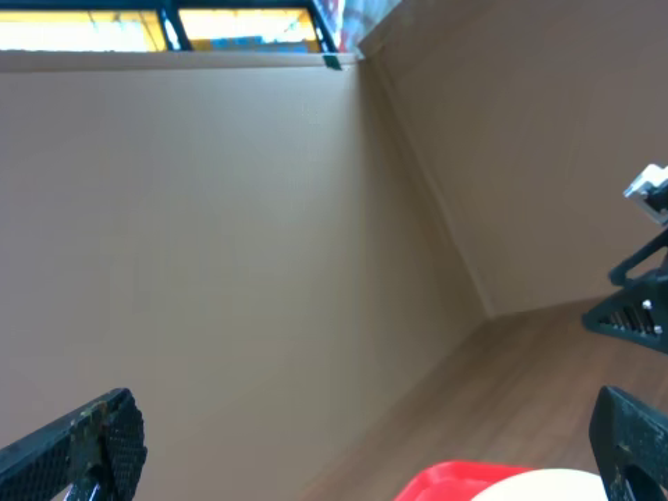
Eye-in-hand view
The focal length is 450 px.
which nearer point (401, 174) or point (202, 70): Point (202, 70).
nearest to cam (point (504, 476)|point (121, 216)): Point (504, 476).
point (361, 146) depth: 99.3cm.
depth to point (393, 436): 75.2cm.
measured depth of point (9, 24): 140.0cm.
